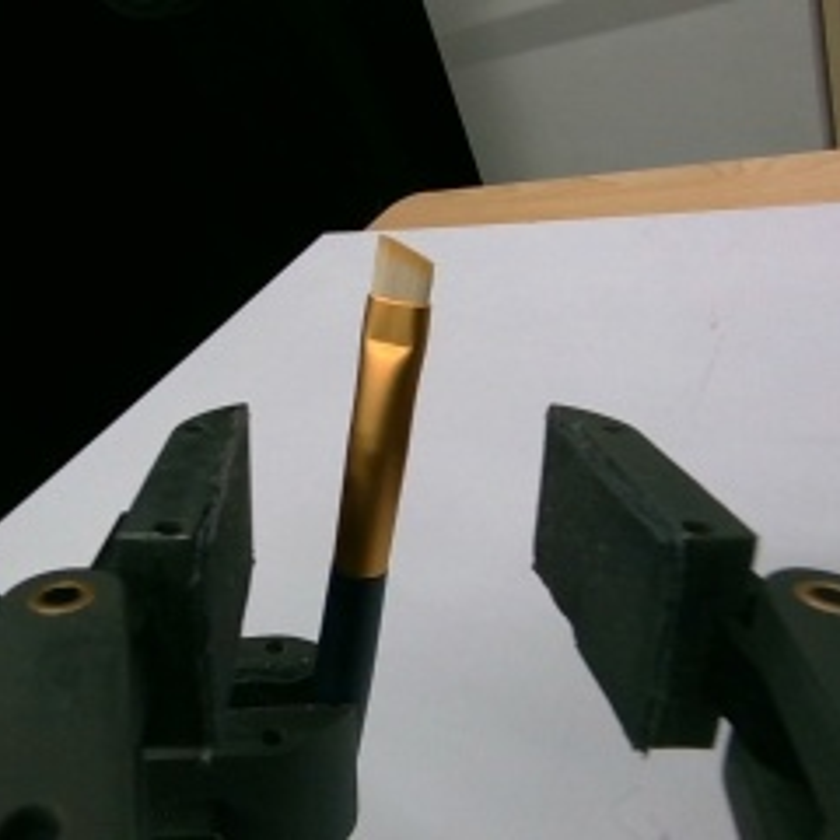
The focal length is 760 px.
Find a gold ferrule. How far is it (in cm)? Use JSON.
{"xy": [397, 323], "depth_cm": 8.9}
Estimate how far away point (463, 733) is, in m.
0.237
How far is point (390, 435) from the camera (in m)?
0.092
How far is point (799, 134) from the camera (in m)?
1.304
